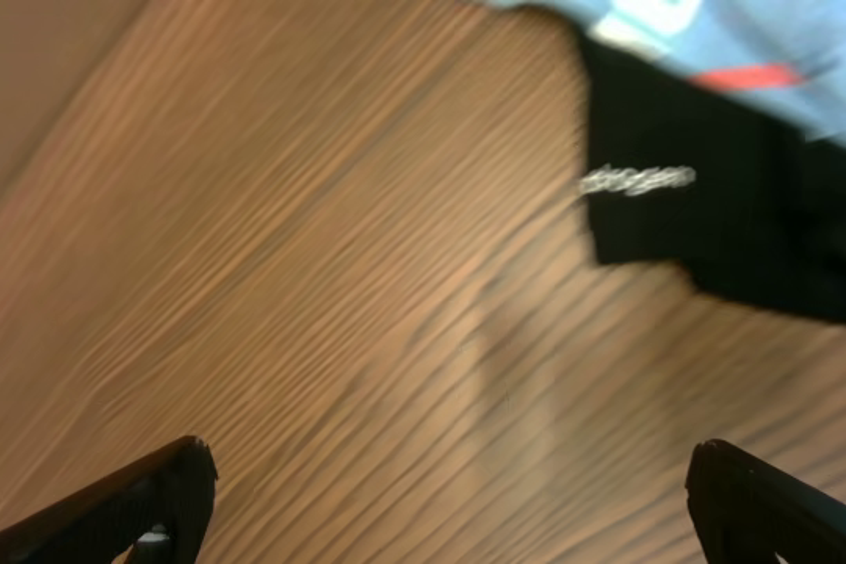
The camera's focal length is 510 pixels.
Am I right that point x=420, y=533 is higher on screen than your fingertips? no
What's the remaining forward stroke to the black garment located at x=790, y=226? 11.1cm
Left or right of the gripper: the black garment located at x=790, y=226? right
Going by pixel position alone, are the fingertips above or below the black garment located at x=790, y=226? below
